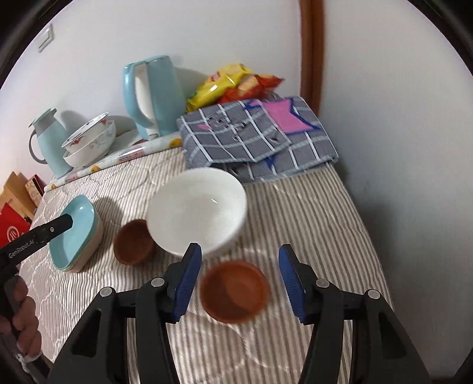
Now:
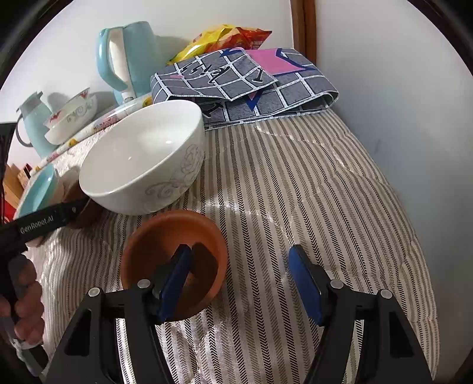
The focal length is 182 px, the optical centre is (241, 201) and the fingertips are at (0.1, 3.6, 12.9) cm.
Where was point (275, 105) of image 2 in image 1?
[288, 165]
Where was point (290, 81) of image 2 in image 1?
[300, 140]
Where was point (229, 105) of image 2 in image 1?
[252, 163]
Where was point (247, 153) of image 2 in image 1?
[269, 210]
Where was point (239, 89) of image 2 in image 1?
[260, 148]
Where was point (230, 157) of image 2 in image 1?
[257, 213]
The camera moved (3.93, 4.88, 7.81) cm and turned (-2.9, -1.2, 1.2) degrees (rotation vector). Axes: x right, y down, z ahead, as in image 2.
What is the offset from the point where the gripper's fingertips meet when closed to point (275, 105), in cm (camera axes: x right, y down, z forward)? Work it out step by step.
Same point in image 1: (288, 165)
Lens distortion: too large to triangulate
Estimated depth ≈ 21.2 cm
Right of the camera ≈ 4.5 cm
Down from the camera ≈ -12.6 cm
Offset = (right, down, depth) − fingertips = (4.5, -12.6, 21.2) − (0.1, 3.6, 12.9) = (4.4, -16.2, 8.3) cm
Would the fingertips close on that exact spot? no
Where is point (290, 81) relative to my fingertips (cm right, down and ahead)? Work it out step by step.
Same point in image 1: (300, 140)
Lens distortion: too large to triangulate
Estimated depth ≈ 21.0 cm
Right of the camera ≈ 7.0 cm
Down from the camera ≈ -17.1 cm
Offset = (right, down, depth) − fingertips = (7.0, -17.1, 21.0) − (0.1, 3.6, 12.9) = (6.9, -20.7, 8.1) cm
Would the fingertips close on that exact spot? no
